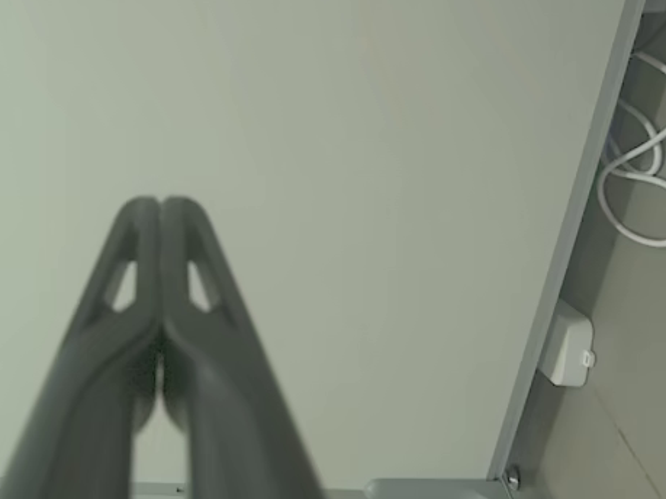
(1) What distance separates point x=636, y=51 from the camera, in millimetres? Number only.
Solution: 861
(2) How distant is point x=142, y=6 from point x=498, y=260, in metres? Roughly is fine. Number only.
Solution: 0.50
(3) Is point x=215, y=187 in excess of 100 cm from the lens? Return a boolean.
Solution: False
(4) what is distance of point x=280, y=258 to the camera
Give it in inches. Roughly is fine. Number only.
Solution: 33
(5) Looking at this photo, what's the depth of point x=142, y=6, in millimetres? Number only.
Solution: 658
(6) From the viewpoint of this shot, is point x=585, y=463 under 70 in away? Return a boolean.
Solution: True
